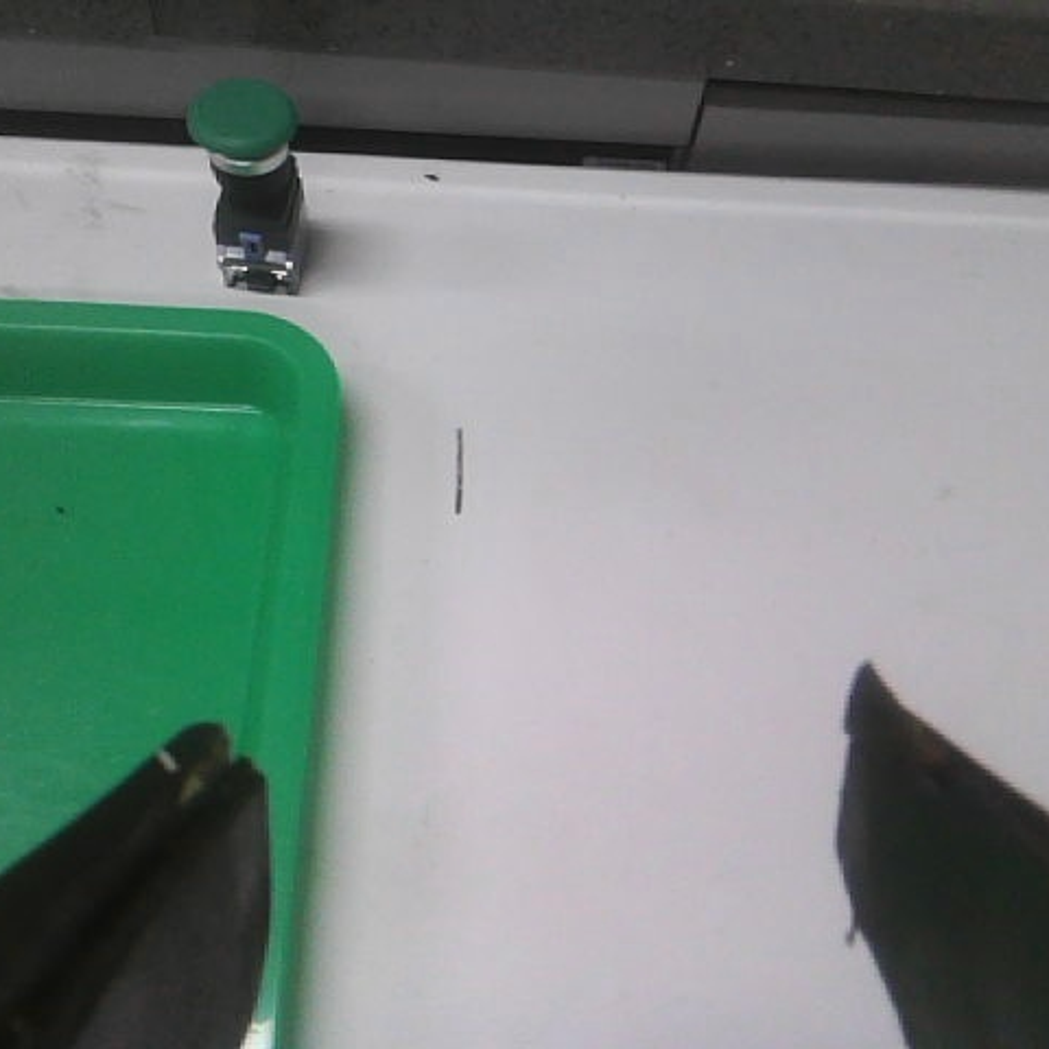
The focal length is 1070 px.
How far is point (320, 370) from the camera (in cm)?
38.0
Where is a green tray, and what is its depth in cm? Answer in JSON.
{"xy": [81, 492], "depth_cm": 37.5}
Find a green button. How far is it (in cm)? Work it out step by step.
Location: (237, 119)
Edge pixels: (189, 120), (298, 120)
Apparent span = 298 - 189 = 109 px
True span: about 3.7 cm
Distance = focal length * true span / apparent span = 1070 * 3.7 / 109 = 36.3 cm
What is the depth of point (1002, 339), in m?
0.460
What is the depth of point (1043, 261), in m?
0.488
